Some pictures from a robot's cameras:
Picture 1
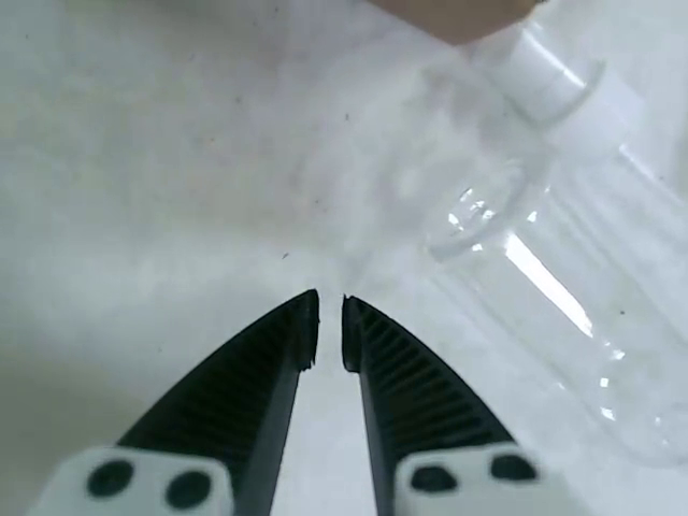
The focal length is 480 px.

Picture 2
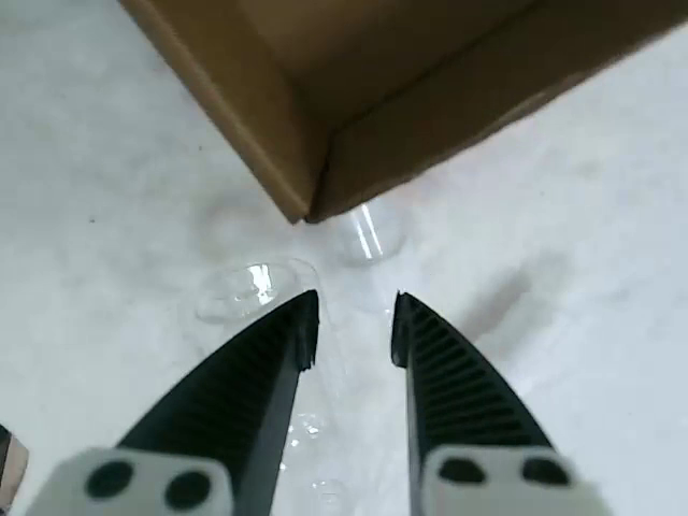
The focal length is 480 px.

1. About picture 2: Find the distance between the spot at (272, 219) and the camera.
157mm.
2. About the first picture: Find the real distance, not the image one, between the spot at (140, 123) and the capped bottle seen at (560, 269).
140mm.
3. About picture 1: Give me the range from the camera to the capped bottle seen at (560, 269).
163mm.
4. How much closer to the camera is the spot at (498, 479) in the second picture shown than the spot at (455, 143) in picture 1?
74mm.
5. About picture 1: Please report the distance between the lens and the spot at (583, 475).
183mm.
